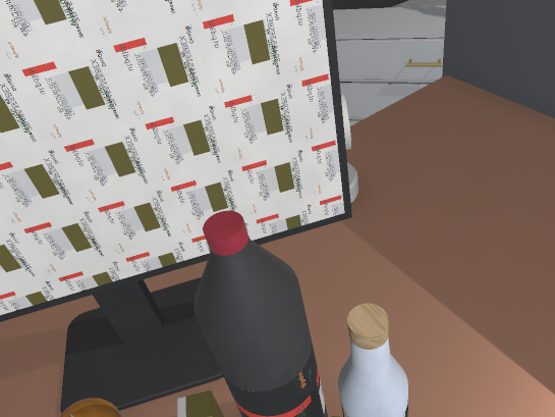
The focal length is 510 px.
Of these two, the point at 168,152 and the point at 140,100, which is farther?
the point at 168,152

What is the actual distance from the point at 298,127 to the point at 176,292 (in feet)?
1.098

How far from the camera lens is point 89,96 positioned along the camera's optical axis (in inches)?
17.46

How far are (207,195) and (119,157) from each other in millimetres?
99

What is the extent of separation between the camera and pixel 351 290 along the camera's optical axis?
68.6cm

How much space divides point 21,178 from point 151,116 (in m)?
0.136

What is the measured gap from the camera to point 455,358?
1.924ft

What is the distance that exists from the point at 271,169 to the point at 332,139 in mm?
72

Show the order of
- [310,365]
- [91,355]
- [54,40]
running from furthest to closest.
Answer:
[91,355]
[310,365]
[54,40]

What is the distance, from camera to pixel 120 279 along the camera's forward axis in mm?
586

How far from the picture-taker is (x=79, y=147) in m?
0.471

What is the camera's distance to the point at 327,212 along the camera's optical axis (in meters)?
0.597

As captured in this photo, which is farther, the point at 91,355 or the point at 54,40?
the point at 91,355

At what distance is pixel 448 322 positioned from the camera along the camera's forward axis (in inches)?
24.54

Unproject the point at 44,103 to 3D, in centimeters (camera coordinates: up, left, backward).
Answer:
(9.0, 20.1, -43.8)

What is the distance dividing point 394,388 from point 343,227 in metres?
0.388

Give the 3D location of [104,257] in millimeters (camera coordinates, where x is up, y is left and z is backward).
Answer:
(-54, 192, -559)

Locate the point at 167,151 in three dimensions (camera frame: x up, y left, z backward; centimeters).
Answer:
(5.6, 10.7, -49.6)

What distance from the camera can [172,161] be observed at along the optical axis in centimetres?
50.4

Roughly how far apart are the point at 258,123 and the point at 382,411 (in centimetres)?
28.6

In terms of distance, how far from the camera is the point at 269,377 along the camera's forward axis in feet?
1.360

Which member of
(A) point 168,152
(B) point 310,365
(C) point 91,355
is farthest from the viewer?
(C) point 91,355
